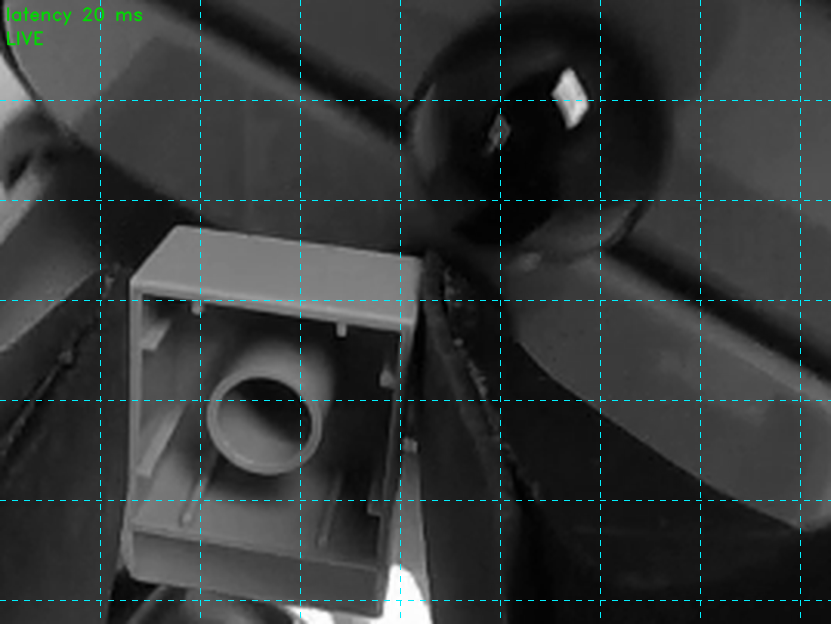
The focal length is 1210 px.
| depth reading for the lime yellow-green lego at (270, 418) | 0.14m. |
